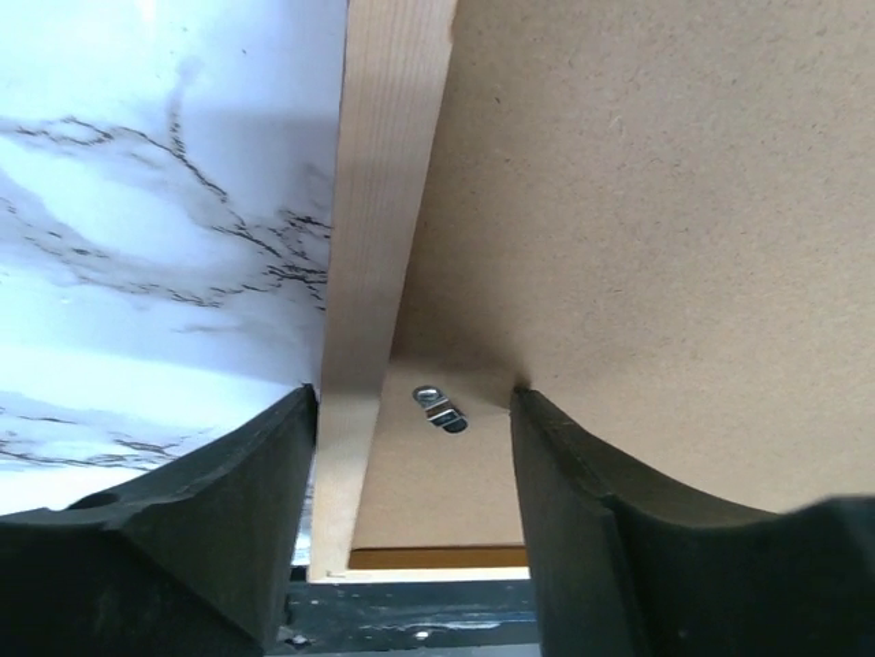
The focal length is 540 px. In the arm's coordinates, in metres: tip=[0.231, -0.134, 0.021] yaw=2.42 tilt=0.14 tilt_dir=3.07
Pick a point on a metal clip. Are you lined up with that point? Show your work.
Metal clip: at (440, 408)
Going straight down, the gripper lands at: (417, 391)
Error right in the picture ≈ 0.007 m
Error up in the picture ≈ -0.009 m
Picture right, in the arm's axes = (cos(yaw), sin(yaw)) = (cos(2.42), sin(2.42)) = (-0.751, 0.661)
Picture up, in the arm's axes = (-sin(yaw), cos(yaw)) = (-0.661, -0.751)
Move = error right · picture right + error up · picture up = 0.007 · (-0.751, 0.661) + (-0.009) · (-0.661, -0.751) = (0.001, 0.011) m
Target = tip + move = (0.231, -0.134) + (0.001, 0.011) = (0.232, -0.123) m
Length of the move = √(0.001² + 0.011²) = 0.011 m
Lined up (within 0.02 m)? 0.011 < 0.02, so yes
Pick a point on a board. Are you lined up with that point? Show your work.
Board: at (656, 205)
Going straight down, the gripper lands at: (417, 391)
Error right in the picture ≈ 0.053 m
Error up in the picture ≈ 0.058 m
Picture right, in the arm's axes = (cos(yaw), sin(yaw)) = (cos(2.42), sin(2.42)) = (-0.751, 0.661)
Picture up, in the arm's axes = (-sin(yaw), cos(yaw)) = (-0.661, -0.751)
Move = error right · picture right + error up · picture up = 0.053 · (-0.751, 0.661) + 0.058 · (-0.661, -0.751) = (-0.078, -0.009) m
Target = tip + move = (0.231, -0.134) + (-0.078, -0.009) = (0.153, -0.143) m
Length of the move = √((-0.078)² + (-0.009)²) = 0.079 m
Lined up (within 0.02 m)? 0.079 ≥ 0.02, so no
